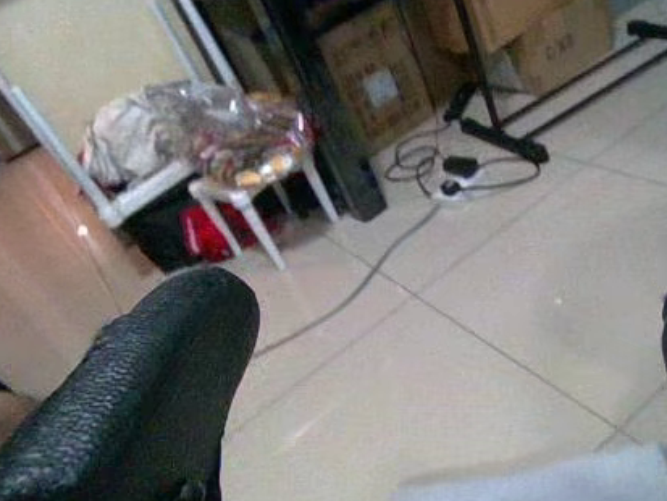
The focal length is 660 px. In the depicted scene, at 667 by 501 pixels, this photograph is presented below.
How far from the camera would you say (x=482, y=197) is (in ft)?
5.152

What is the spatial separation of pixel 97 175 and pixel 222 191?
0.428m

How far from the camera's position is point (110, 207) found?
5.803ft

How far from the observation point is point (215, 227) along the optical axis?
1784 mm

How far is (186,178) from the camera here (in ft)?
5.994

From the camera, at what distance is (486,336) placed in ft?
3.993

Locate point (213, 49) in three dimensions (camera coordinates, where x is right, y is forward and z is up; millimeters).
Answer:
(-300, 1731, 513)

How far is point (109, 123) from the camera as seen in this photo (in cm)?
180.3

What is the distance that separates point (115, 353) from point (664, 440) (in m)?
1.018

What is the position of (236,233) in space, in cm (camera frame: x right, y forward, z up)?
(-25.2, 179.9, 4.5)

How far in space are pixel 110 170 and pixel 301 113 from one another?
0.580 meters

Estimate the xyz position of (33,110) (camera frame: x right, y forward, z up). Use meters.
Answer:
(-0.703, 1.643, 0.330)

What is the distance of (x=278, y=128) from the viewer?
154.5cm

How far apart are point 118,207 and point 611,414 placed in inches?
51.72

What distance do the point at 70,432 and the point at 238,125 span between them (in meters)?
1.478

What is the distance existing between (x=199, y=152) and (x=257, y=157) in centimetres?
13.5

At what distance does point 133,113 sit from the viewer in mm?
1796

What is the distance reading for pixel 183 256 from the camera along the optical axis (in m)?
1.876
